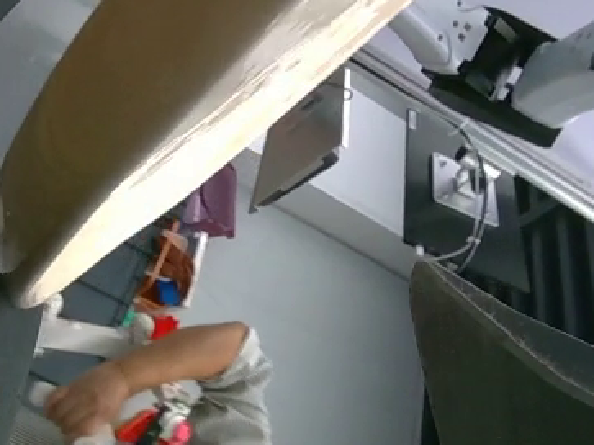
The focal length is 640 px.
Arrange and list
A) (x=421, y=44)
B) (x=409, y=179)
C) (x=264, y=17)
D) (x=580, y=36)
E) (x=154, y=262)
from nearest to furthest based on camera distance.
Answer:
(x=264, y=17) < (x=580, y=36) < (x=421, y=44) < (x=409, y=179) < (x=154, y=262)

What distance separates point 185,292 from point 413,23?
2.165 m

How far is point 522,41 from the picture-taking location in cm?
57.9

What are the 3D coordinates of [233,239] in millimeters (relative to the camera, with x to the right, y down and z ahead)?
(-331, 85, 3296)

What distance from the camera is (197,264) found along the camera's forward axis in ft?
9.506

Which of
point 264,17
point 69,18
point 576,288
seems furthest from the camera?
point 576,288

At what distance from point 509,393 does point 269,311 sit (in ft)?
10.359

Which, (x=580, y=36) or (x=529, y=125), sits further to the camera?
(x=529, y=125)

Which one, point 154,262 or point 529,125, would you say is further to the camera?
point 154,262

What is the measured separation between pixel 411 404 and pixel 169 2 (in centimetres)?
348.5

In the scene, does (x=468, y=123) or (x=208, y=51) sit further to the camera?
(x=468, y=123)

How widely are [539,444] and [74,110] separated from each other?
0.254 feet

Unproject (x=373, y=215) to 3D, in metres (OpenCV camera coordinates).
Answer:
(0.402, -0.043, 3.432)

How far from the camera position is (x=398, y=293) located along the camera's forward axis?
12.016 ft

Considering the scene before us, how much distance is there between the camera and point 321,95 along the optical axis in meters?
1.081

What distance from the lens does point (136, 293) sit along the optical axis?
2.479 metres

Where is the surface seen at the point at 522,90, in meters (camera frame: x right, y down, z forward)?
(0.198, -0.116, 0.568)

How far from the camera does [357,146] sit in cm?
361.4

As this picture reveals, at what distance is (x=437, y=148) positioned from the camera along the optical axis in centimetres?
108.7

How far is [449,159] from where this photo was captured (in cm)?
108.3

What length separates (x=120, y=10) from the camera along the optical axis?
8.7cm

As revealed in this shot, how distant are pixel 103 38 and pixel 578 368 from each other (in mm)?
77

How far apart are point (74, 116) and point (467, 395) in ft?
0.252
